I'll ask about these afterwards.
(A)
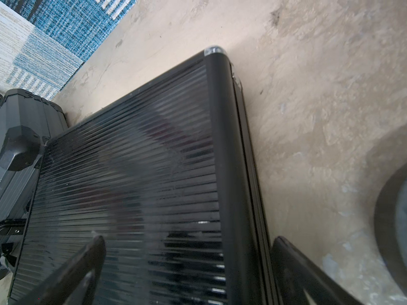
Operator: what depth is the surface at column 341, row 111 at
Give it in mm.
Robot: ~143 millimeters
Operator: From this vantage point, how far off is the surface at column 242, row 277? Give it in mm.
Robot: ~91 millimeters
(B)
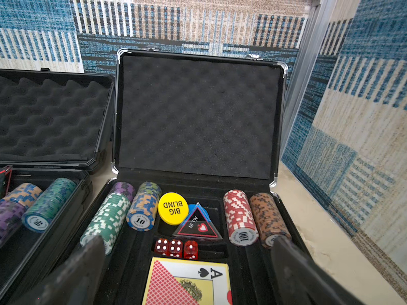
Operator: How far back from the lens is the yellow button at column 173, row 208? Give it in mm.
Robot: ~265 millimeters
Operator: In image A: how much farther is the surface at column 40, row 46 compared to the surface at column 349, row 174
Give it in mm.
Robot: ~261 millimeters
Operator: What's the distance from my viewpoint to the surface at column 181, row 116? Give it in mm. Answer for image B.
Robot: ~317 millimeters
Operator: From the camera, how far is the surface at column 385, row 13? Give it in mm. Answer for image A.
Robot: ~146 millimeters
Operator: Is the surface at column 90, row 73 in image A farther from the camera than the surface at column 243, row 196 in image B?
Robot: yes
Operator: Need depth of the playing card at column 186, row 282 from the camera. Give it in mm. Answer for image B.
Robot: ~191 millimeters
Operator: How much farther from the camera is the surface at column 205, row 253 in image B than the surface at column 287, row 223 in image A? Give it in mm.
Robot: 90 millimeters
